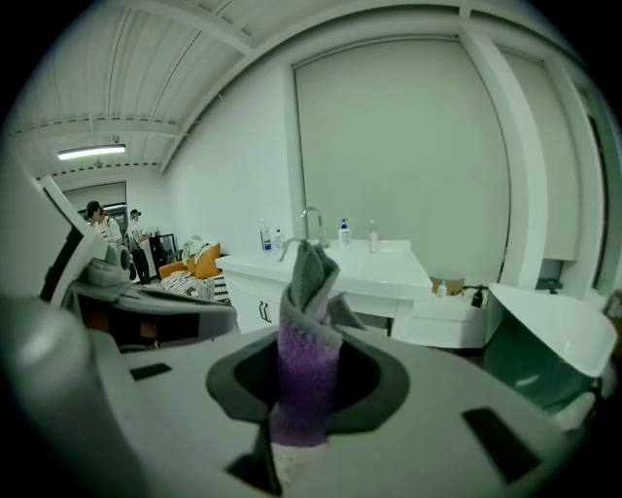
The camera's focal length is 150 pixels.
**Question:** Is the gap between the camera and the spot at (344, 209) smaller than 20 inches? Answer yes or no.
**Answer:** no

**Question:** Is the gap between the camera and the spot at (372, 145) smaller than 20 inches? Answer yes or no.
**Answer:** no

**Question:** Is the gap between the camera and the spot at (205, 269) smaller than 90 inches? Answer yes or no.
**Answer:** yes

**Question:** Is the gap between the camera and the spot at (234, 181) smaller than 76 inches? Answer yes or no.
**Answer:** yes

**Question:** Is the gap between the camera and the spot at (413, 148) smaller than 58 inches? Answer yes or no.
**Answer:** yes

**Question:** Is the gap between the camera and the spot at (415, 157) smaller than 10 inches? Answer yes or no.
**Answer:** no

